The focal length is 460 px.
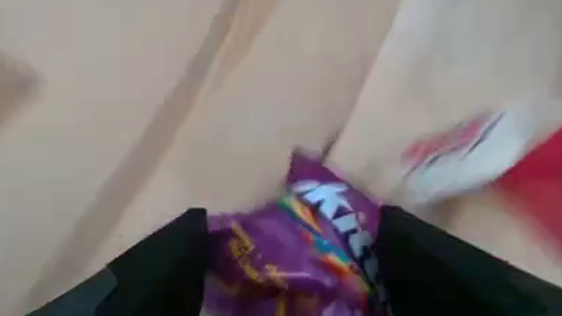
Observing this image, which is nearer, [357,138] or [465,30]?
[357,138]

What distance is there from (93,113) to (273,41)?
6.9cm

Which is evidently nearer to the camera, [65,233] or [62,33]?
[65,233]

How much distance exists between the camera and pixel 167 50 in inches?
5.92

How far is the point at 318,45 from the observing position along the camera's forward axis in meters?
0.170

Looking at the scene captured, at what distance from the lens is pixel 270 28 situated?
6.61 inches

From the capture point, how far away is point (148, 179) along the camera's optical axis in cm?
12.5

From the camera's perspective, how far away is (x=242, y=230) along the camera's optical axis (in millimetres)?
99

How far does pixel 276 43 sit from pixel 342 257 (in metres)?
0.095

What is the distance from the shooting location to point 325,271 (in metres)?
0.091

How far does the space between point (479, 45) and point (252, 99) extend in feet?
0.347

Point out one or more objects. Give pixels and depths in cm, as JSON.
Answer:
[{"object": "purple packet", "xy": [314, 265], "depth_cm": 9.2}]

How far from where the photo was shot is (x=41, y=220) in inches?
4.38

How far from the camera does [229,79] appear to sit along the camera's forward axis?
0.494 feet

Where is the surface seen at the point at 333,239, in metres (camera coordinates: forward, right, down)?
(0.097, 0.011, 0.017)

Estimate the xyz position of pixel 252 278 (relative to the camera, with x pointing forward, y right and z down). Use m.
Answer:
(0.093, -0.006, 0.024)

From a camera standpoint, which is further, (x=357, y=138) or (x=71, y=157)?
(x=357, y=138)

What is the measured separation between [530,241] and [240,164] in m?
0.093
